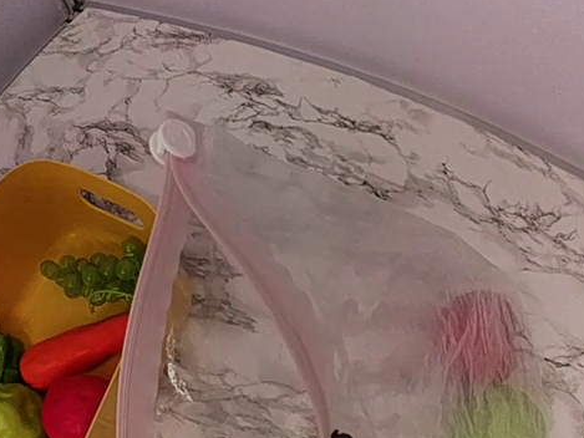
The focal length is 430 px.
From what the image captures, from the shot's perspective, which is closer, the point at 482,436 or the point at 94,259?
the point at 482,436

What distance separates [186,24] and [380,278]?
0.470m

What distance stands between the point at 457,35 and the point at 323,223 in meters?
0.253

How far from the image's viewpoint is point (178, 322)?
1.232ft

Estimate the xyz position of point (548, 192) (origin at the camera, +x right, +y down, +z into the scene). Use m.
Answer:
(0.289, -0.033, 0.426)

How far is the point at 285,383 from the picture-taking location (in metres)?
0.357

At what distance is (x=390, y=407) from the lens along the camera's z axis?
0.326 m

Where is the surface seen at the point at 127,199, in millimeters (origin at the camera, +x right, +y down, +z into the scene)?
(-131, -16, 326)

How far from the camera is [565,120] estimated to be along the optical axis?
0.414 metres

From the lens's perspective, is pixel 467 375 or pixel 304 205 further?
pixel 304 205

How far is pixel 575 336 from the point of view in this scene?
13.90 inches

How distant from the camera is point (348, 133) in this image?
1.549 feet

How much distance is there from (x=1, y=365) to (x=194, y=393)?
200 millimetres

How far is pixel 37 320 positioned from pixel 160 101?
29.9cm

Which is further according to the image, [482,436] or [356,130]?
[356,130]

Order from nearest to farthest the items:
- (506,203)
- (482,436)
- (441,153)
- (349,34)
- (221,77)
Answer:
(482,436) → (506,203) → (441,153) → (349,34) → (221,77)

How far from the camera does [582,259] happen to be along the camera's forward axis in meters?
0.389

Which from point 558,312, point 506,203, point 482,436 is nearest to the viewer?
point 482,436

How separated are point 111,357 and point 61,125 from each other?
1.075 feet

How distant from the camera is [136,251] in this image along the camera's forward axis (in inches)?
14.86

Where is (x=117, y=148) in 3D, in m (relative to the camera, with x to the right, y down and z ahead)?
(-0.210, -0.086, 0.486)

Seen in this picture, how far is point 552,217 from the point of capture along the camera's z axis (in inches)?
16.24

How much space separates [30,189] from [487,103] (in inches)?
19.91
